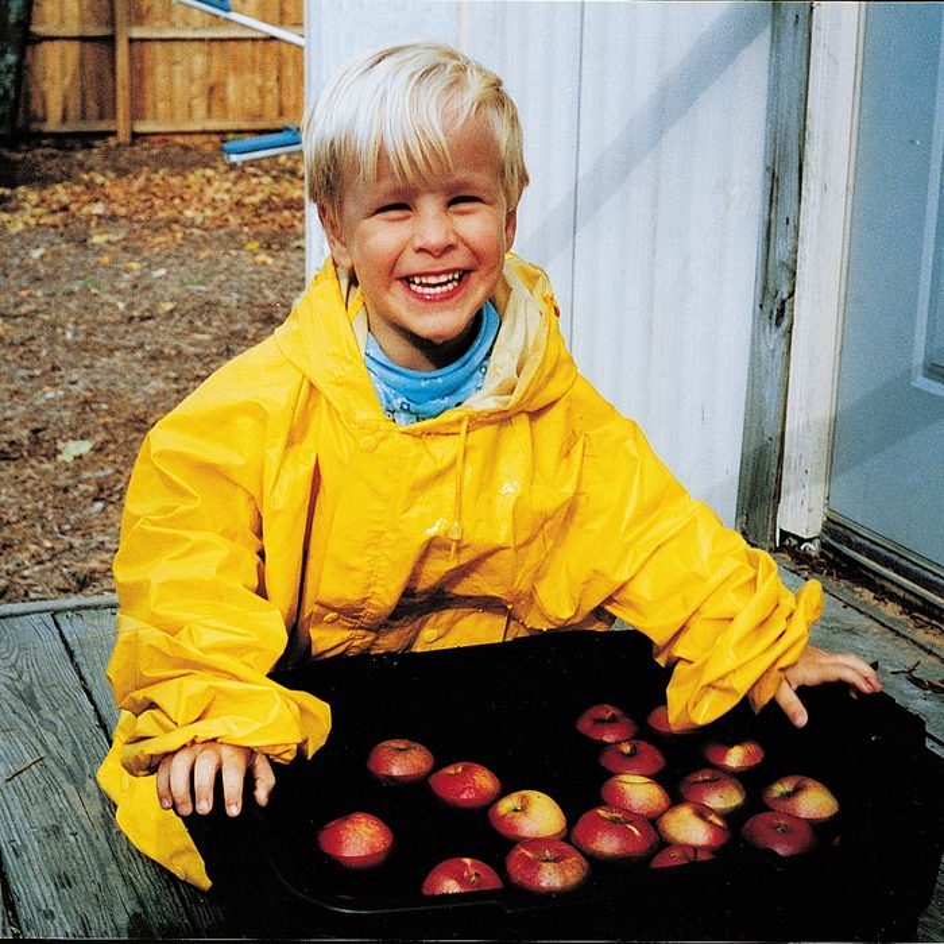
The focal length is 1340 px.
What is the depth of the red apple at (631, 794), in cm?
204.5
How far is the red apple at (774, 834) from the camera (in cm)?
188.6
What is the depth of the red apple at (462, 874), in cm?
178.6
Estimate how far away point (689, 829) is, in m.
1.949
